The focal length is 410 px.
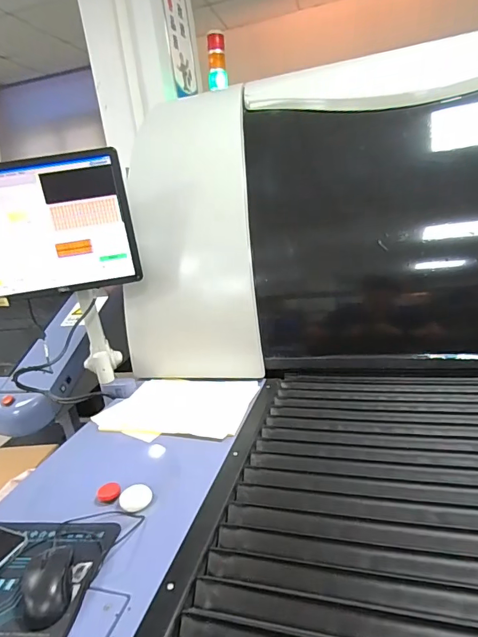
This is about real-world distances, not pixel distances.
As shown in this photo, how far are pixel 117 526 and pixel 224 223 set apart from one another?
700 millimetres

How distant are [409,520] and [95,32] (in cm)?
206.9

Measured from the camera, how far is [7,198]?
0.93 metres

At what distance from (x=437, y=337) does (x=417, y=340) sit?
0.08 metres

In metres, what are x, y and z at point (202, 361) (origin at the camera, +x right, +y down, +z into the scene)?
(-0.094, 0.111, 1.068)

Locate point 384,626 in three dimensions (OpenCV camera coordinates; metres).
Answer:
(0.160, 0.337, 0.454)

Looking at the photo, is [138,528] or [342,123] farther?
[342,123]

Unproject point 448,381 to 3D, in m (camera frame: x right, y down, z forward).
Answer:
(0.476, 0.144, 0.942)

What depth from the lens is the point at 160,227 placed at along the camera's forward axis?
1.06 meters

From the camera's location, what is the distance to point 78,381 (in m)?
1.63

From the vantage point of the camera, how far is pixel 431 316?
168.9 cm

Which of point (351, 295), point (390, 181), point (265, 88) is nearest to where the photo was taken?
point (265, 88)

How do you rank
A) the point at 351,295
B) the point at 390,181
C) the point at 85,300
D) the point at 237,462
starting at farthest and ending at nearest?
1. the point at 351,295
2. the point at 390,181
3. the point at 85,300
4. the point at 237,462

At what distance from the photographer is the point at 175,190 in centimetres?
105.8

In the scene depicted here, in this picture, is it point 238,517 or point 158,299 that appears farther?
point 158,299

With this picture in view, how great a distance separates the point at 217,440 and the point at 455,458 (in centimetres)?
42.8

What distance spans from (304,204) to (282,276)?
0.35 meters

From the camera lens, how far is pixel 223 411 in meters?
0.91

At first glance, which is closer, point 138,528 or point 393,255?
point 138,528

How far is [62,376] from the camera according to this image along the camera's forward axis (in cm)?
155.6

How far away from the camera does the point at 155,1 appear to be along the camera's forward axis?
1.67 metres

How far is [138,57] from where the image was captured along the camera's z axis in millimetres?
1735

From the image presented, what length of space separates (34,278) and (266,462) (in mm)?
683
